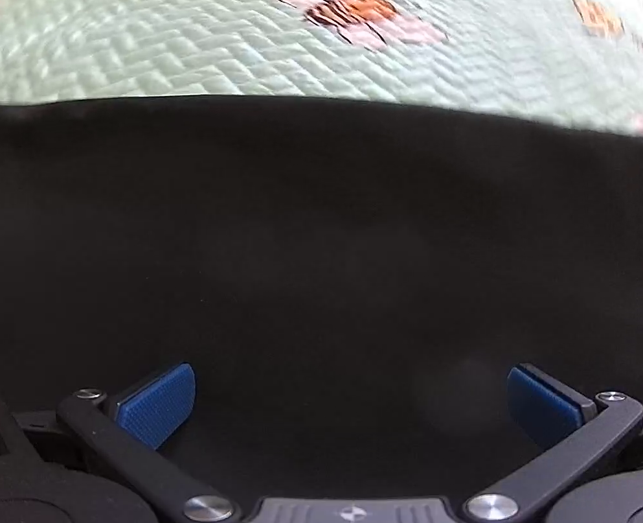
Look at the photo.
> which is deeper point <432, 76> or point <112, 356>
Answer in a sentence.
Between point <432, 76> and point <112, 356>, the more distant from the lens is point <432, 76>.
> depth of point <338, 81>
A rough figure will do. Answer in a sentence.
From the look of it, point <338, 81> is 263 mm from the camera.
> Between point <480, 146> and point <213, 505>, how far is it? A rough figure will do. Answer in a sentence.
Point <213, 505> and point <480, 146> sit about 194 mm from each other.
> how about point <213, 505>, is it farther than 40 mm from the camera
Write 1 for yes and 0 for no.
1
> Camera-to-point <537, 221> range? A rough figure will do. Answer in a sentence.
From where the picture was taken, point <537, 221> is about 199 mm away.
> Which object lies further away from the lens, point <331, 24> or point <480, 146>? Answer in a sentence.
Looking at point <331, 24> and point <480, 146>, the one further back is point <331, 24>.
